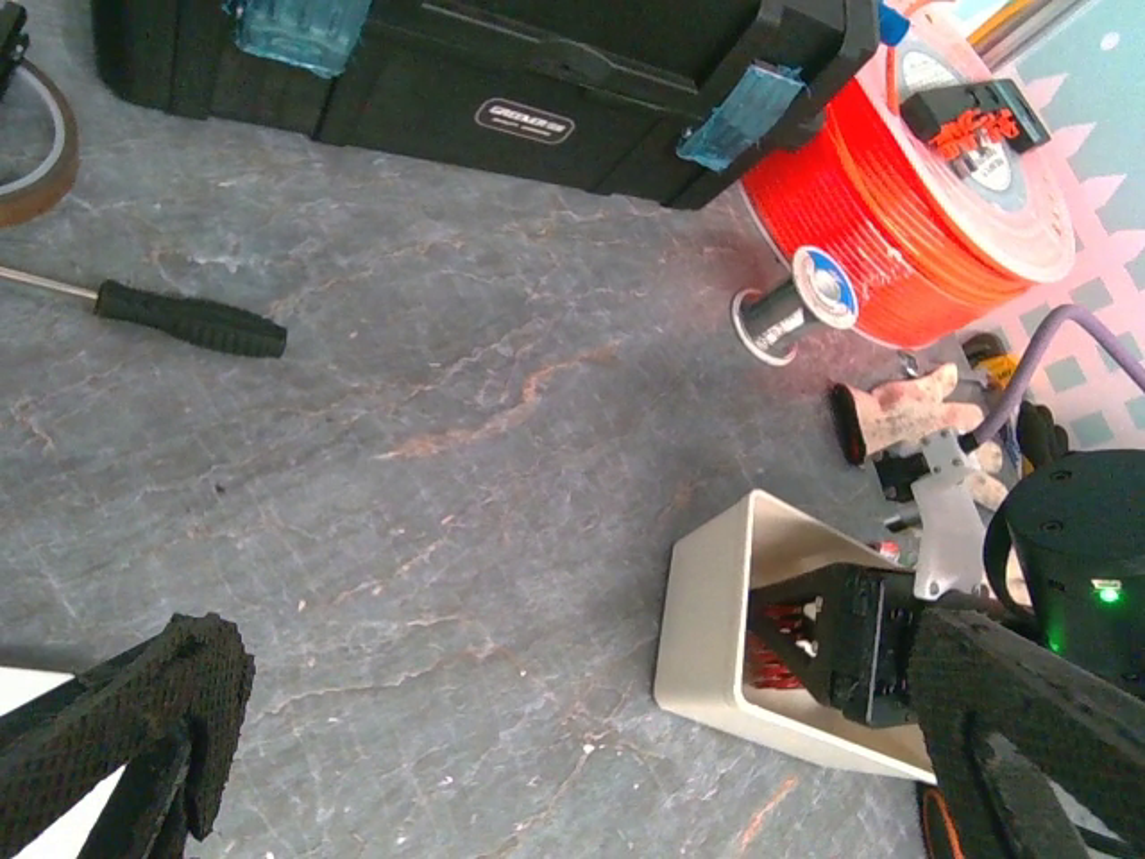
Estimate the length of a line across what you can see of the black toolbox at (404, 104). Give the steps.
Real size ≈ 38.4 cm
Endpoints: (142, 104), (823, 104)
Size in the image = 823 − 142 = 681 px
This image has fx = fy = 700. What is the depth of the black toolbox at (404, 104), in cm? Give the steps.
Depth = focal length × real size ÷ size in the image = 700 × 38.4 ÷ 681 = 39.5 cm
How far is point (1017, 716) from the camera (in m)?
0.07
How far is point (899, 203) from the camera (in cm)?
51.8
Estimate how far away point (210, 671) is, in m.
0.09
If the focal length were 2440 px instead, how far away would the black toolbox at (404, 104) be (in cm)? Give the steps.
Depth = focal length × real size ÷ size in the image = 2440 × 38.4 ÷ 681 = 137.6 cm
